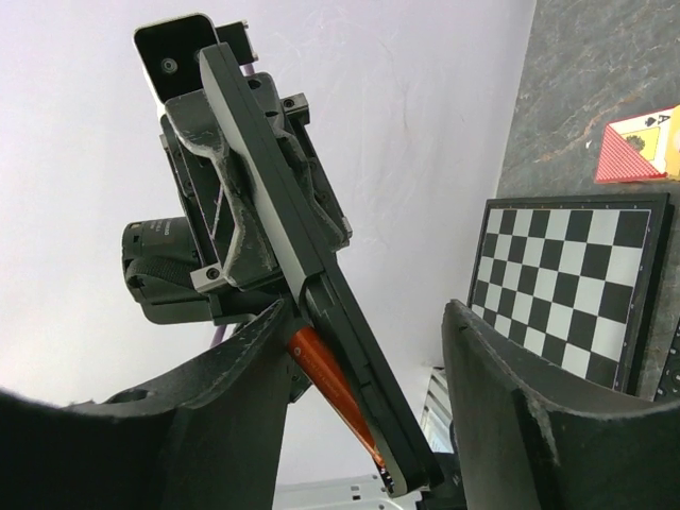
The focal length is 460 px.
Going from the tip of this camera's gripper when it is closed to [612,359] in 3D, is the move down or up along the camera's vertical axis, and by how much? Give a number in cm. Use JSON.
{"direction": "down", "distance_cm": 8.0}

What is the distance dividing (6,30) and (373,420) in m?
0.750

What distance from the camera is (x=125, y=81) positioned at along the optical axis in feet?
2.151

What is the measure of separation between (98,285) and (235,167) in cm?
61.2

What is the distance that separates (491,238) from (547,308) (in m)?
0.169

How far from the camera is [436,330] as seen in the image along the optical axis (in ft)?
2.634

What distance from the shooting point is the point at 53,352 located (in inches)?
27.20

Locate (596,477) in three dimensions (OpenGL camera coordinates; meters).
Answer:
(0.030, -0.026, -0.050)

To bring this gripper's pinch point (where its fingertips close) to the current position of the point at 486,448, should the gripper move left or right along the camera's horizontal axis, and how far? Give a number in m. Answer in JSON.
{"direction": "right", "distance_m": 0.019}

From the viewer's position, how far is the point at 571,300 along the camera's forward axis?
1.551 feet

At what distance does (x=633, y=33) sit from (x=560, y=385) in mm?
545

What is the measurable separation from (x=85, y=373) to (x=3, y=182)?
28.9 cm

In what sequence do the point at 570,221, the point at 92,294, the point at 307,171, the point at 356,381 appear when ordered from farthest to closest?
the point at 92,294
the point at 570,221
the point at 307,171
the point at 356,381

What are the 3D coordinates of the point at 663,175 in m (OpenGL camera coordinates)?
(0.288, 0.071, -0.385)

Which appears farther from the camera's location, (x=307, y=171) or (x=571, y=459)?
(x=307, y=171)

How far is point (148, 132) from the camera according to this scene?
67.0cm

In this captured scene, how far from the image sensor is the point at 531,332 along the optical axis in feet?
1.732

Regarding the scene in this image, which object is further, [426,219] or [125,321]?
[426,219]

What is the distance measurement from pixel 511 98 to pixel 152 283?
2.027 ft

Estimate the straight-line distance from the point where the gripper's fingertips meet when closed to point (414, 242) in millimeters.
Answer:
633

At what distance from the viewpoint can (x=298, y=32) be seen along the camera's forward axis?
2.253ft

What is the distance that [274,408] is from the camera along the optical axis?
0.368ft

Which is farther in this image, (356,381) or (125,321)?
(125,321)

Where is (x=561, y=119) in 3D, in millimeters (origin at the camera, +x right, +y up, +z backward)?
(285, 174, -568)

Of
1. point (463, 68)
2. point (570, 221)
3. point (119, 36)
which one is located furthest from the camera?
point (463, 68)

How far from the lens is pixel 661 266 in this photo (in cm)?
39.0

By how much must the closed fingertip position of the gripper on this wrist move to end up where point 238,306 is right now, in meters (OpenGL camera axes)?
(-0.079, -0.019, -0.176)
